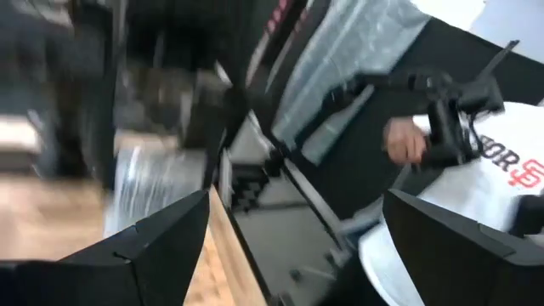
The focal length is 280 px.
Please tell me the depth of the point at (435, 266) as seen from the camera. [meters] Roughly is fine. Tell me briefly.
0.08 metres from the camera.
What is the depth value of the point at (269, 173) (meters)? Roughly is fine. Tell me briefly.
Somewhere near 0.99 metres.
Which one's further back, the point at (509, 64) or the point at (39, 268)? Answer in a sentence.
The point at (509, 64) is the farther one.
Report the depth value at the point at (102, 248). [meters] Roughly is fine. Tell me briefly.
Maybe 0.06 metres.
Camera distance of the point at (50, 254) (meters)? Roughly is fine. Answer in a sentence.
The camera is 0.49 metres from the point at (50, 254).
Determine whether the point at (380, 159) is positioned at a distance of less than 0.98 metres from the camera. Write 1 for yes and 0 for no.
0
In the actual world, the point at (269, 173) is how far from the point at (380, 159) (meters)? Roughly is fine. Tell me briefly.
Roughly 1.40 metres in a straight line.
